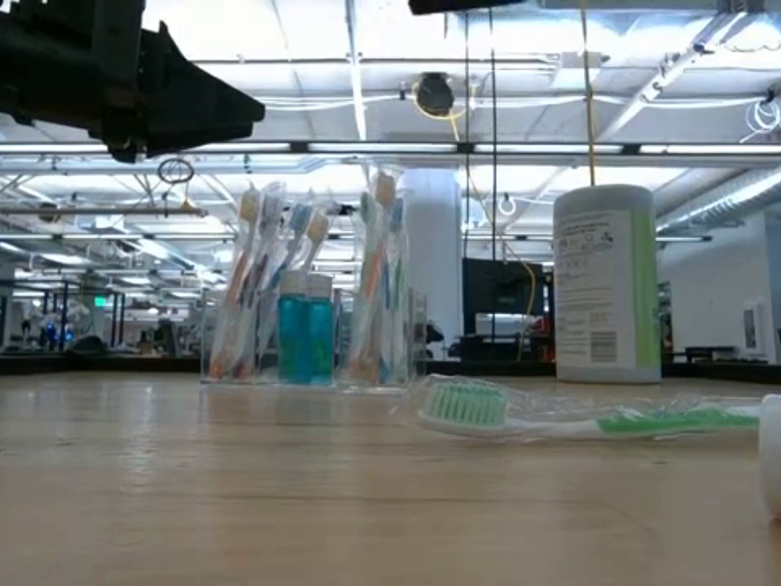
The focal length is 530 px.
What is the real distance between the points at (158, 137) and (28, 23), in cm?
9.5
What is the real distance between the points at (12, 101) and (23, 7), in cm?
5.3
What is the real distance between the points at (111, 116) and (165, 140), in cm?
3.6
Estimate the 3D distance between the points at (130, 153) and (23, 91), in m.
0.09
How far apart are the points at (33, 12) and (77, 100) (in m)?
0.05
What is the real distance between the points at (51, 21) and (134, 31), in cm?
9.0
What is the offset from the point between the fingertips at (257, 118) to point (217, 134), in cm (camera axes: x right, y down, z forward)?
-3.2, 0.8, 1.0
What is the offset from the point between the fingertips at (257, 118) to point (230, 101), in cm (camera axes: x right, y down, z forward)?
-0.9, 0.1, -3.6
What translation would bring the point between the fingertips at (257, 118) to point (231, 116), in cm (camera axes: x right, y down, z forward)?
-0.9, 1.0, -3.5
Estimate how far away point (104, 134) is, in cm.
34.5
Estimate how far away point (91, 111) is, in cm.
31.2
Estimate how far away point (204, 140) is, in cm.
38.0
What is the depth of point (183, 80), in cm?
32.2
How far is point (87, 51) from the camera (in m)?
0.25
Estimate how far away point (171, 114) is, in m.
0.31
